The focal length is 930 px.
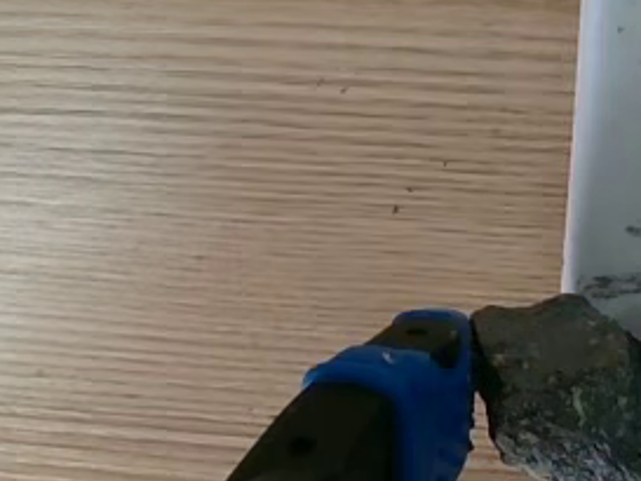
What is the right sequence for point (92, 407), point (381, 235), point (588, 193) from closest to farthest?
point (588, 193)
point (381, 235)
point (92, 407)

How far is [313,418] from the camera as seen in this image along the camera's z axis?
103mm

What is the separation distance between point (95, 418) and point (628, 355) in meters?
0.086

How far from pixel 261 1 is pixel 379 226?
32 millimetres

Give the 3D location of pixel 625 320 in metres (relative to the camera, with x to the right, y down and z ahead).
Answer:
(0.040, 0.010, 0.117)

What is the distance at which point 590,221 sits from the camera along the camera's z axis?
0.105m

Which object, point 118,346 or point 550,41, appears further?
point 118,346

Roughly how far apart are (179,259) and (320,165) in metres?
0.026

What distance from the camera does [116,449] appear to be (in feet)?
0.512

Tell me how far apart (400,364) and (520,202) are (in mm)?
27

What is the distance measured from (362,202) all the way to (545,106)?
0.027 m

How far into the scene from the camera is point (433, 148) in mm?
119

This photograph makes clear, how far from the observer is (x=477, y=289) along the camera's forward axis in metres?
0.126

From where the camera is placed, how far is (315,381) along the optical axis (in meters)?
0.111

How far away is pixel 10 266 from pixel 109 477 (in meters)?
0.040

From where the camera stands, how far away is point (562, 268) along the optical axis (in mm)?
121

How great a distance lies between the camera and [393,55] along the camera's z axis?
4.51 inches

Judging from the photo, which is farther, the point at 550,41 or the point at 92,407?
the point at 92,407

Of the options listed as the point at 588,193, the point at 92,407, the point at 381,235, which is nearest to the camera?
the point at 588,193

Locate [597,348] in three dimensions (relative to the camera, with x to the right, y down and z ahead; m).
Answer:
(0.037, 0.014, 0.118)

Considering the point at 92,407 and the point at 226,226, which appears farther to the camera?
the point at 92,407

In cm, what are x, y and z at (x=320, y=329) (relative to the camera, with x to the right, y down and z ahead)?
(0.0, 1.3, 13.5)

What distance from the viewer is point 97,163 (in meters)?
0.132
